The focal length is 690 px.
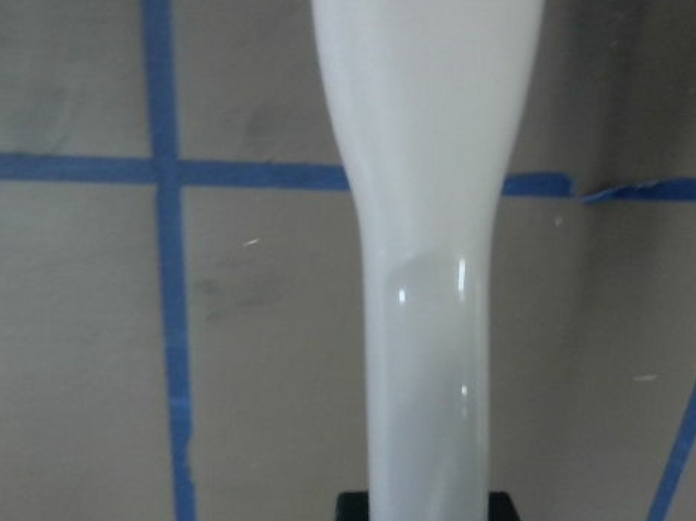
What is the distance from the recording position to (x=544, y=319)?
285 millimetres

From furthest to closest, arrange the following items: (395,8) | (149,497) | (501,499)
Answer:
(149,497)
(501,499)
(395,8)

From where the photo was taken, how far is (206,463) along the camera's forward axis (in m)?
0.31

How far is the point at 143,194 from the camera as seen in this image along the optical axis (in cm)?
25.5

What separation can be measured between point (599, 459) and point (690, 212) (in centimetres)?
12.7

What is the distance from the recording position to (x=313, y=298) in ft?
0.91

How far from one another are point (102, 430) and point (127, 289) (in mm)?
72

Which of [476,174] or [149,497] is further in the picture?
[149,497]

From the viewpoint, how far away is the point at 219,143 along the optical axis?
24.8 centimetres

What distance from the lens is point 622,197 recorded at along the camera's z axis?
263mm

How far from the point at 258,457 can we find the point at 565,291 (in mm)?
154

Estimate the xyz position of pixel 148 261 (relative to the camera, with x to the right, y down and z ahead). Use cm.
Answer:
(-7.6, 0.0, 26.6)

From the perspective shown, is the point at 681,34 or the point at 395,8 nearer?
the point at 395,8

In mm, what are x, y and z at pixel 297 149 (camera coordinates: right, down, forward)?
(-18, -40, 250)

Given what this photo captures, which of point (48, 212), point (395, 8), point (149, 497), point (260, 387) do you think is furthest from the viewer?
point (149, 497)

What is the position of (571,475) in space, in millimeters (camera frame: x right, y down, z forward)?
(108, 104, 324)

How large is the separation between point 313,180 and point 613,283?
130mm

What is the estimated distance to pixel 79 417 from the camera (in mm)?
296

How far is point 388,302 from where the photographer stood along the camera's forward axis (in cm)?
11.9

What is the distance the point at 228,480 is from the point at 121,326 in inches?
3.56

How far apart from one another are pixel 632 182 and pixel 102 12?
0.647 ft

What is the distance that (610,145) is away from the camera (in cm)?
25.3
